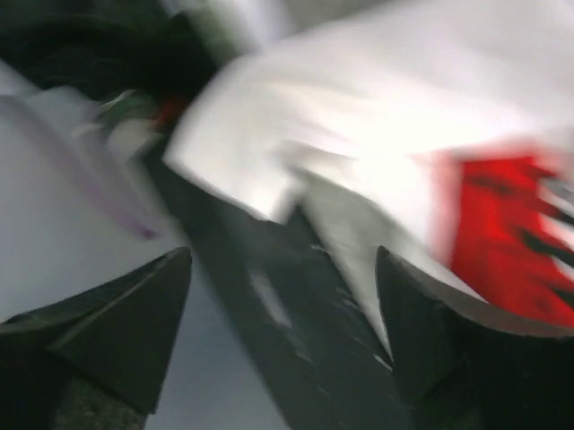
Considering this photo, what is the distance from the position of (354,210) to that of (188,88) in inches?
6.78

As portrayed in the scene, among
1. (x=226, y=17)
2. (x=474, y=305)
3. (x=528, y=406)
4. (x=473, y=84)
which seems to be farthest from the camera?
(x=226, y=17)

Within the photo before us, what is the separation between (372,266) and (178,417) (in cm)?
28.2

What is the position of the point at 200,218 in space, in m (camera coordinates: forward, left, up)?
(0.323, 0.086, -0.004)

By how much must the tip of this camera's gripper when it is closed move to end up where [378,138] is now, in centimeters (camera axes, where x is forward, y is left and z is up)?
(8.1, -6.0, 6.7)

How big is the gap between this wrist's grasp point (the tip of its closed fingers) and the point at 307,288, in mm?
155

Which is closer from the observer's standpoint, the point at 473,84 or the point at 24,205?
the point at 473,84

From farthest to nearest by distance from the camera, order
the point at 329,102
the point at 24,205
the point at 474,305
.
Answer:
the point at 24,205 > the point at 329,102 > the point at 474,305

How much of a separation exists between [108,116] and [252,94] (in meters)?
0.174

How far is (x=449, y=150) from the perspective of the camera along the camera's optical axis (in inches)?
8.54

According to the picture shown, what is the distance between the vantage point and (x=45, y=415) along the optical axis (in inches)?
2.73

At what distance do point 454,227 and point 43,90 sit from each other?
10.70 inches

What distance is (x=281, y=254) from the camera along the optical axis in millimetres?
300

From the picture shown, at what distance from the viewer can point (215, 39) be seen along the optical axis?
0.910 feet

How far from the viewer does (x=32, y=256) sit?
413mm

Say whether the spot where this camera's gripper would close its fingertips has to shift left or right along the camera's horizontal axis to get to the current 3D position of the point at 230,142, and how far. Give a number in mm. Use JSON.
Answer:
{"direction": "left", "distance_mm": 41}

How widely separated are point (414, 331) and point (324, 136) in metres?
0.164

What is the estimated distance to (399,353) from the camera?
11.9 centimetres

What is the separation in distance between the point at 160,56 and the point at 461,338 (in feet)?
0.922

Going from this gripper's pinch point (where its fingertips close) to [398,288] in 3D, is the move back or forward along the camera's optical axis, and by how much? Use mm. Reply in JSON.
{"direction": "back", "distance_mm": 30}

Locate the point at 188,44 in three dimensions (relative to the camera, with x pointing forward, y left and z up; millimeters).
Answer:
(285, 85, 137)

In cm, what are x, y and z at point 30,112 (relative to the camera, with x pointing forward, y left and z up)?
(37.9, 28.6, 11.0)

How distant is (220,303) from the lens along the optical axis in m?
0.333

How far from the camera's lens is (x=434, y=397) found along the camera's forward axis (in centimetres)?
8.8

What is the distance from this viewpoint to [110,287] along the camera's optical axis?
0.325 ft
